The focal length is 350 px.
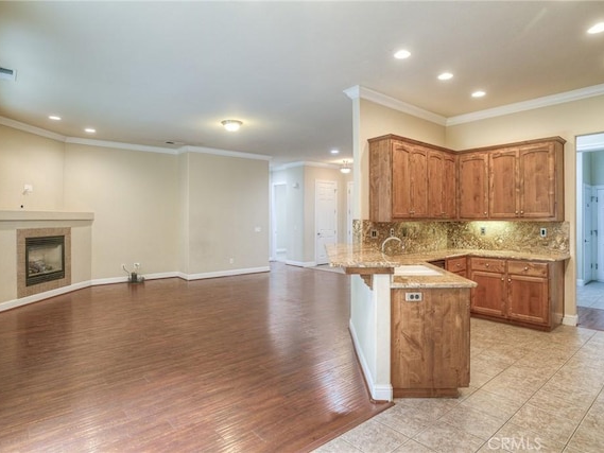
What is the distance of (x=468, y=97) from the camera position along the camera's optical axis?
4542 mm

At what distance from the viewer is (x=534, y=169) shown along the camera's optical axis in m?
4.50

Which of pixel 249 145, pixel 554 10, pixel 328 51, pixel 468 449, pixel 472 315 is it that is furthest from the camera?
pixel 249 145

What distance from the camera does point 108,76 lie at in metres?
3.84

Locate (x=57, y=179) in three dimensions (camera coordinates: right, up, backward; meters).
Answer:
(-4.66, 0.89, -6.56)

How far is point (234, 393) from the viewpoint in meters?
2.82

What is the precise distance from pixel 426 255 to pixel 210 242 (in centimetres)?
502

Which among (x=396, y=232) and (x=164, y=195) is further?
(x=164, y=195)

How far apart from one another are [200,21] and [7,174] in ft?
16.0

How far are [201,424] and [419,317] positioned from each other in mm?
1787

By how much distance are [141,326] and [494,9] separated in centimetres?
499

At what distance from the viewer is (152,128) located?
6.12 meters

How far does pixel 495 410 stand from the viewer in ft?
8.32

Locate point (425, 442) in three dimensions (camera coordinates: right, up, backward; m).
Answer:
(0.77, -1.36, -2.17)

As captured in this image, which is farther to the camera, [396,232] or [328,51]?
[396,232]

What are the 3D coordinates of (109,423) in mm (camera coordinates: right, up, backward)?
(-1337, -1373, -2396)

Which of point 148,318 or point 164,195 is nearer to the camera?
point 148,318

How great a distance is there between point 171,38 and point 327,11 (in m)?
1.41

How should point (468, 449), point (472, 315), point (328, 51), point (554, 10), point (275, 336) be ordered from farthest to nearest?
point (472, 315) > point (275, 336) > point (328, 51) > point (554, 10) > point (468, 449)

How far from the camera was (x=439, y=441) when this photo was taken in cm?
218

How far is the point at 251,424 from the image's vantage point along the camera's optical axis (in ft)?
7.81

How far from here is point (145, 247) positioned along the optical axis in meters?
7.71

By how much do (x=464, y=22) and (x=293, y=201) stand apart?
295 inches
